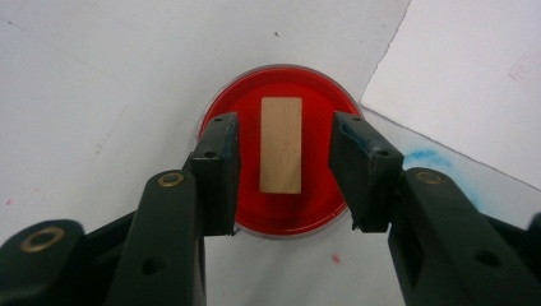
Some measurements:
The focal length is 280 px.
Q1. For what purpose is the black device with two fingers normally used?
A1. It is normally used to grasp and hold objects.

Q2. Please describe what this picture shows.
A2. A black two-fingered gripper is positioned around a rectangular wooden block that rests on a round red dish or lid on a whitish, lightly marked surface.

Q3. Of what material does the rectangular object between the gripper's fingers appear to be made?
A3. Light-coloured wood

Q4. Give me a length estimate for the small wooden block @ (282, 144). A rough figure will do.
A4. about 3 cm

